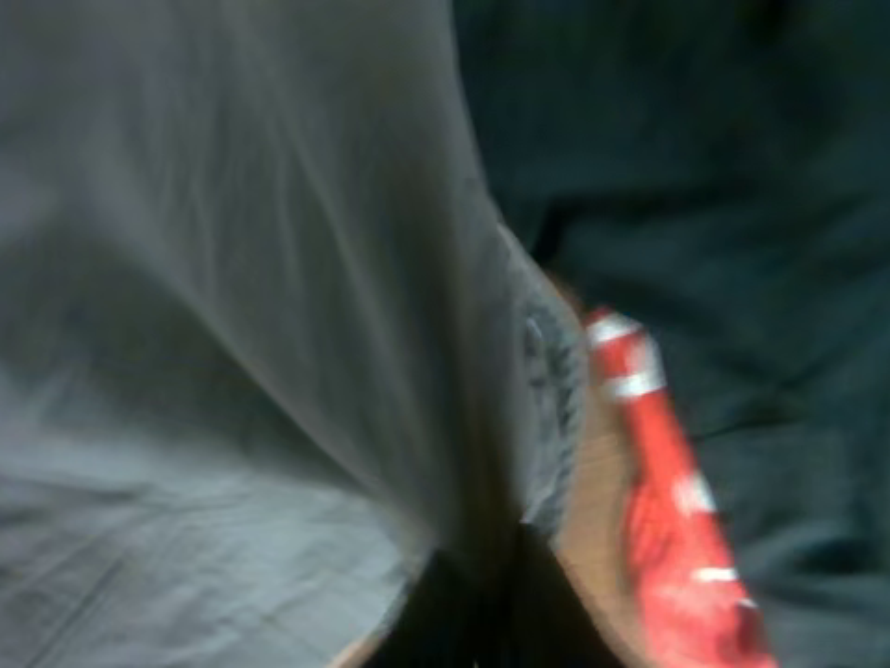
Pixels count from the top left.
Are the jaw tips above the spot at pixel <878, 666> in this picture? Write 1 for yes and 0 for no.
1

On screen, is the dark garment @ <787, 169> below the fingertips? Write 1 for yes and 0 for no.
0

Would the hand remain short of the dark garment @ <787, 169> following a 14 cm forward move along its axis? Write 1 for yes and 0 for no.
0

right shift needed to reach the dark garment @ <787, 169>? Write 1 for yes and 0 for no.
1

